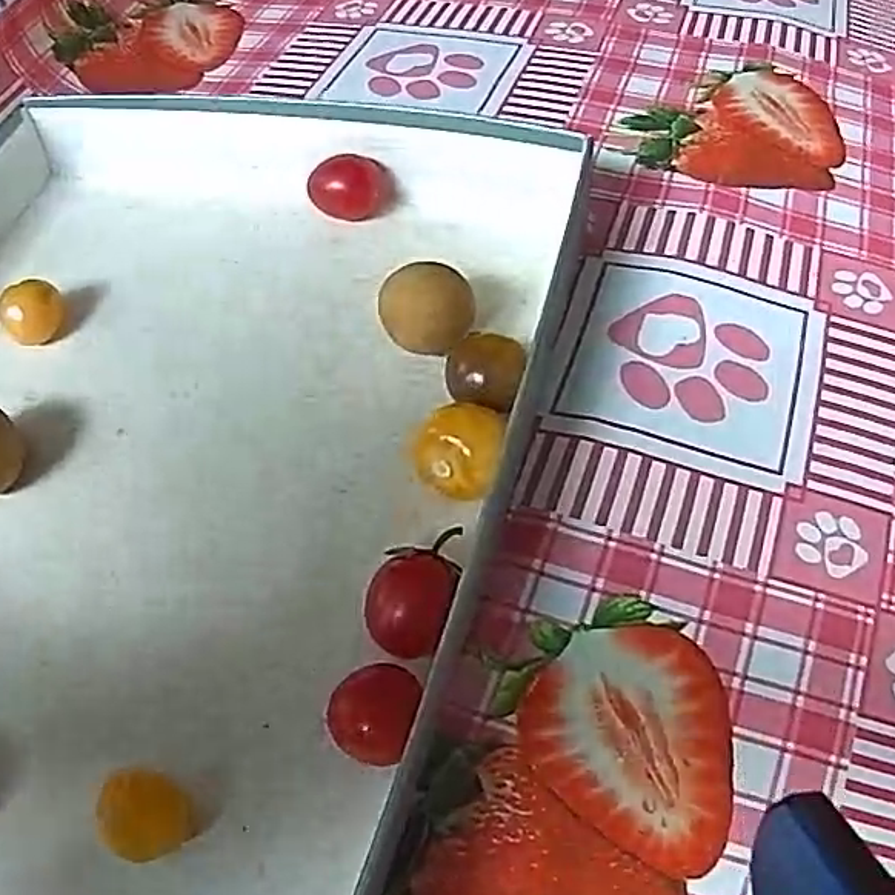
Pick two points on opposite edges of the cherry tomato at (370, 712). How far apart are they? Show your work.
True span ≈ 2.1 cm
Endpoints: (357, 760), (384, 663)
Span in the image = sqrt((384 - 357)^2 + (760 - 663)^2) = 101 px
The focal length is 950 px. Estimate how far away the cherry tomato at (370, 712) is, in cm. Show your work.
Distance from the camera = focal length * true span / span in the image = 950 * 2.1 / 101 = 19.8 cm
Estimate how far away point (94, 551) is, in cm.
24.1
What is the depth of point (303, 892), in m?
0.189
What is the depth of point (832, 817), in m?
0.091
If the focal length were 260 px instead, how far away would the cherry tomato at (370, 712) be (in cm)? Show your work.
Distance from the camera = focal length * true span / span in the image = 260 * 2.1 / 101 = 5.4 cm
